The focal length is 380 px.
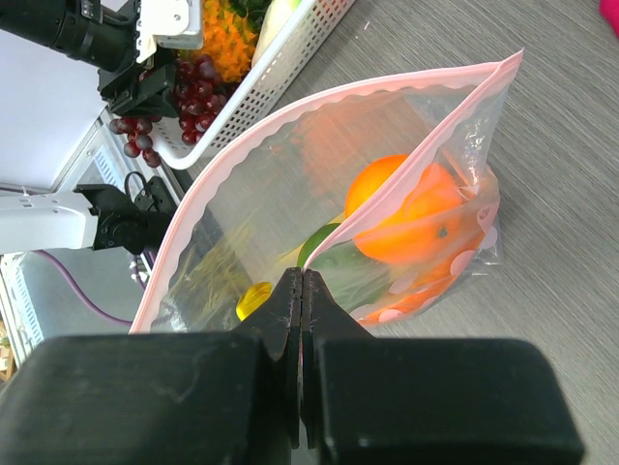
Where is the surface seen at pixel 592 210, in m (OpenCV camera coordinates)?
(0.260, -0.020, 0.346)

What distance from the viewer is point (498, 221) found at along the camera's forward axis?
1.260 feet

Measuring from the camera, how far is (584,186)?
0.35 metres

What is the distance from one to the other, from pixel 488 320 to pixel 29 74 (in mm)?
747

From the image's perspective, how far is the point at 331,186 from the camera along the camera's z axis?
0.48 meters

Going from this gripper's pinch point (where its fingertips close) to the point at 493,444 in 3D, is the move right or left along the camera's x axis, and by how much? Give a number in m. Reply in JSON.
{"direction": "right", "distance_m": 0.017}

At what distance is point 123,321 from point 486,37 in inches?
26.56

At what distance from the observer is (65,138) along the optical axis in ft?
2.36

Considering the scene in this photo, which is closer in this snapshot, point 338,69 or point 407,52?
point 407,52

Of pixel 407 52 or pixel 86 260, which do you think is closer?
pixel 407 52

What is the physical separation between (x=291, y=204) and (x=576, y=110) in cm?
32.5

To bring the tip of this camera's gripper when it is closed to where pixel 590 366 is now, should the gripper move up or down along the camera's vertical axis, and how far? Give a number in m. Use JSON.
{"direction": "down", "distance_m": 0.104}

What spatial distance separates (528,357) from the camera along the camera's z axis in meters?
0.03

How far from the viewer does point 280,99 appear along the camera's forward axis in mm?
524

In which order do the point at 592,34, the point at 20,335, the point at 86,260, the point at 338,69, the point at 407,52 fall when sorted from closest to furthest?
1. the point at 592,34
2. the point at 407,52
3. the point at 338,69
4. the point at 86,260
5. the point at 20,335

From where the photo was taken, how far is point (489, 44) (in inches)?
15.65

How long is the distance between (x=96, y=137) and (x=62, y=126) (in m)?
0.06

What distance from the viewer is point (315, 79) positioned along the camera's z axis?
1.635 ft

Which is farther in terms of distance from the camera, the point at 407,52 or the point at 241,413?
the point at 407,52

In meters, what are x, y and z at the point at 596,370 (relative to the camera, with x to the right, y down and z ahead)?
(0.257, 0.124, 0.337)

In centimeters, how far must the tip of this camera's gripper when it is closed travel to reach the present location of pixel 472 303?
30.1

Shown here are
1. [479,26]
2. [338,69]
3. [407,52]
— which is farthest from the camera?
[338,69]

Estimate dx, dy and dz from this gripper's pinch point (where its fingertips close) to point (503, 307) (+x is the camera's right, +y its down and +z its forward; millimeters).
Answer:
(196, 57, 228)

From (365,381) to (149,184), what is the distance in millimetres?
670

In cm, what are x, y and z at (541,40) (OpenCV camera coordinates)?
(23.0, -19.2, 37.5)

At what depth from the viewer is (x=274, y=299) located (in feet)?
0.35

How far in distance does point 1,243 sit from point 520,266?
0.54 metres
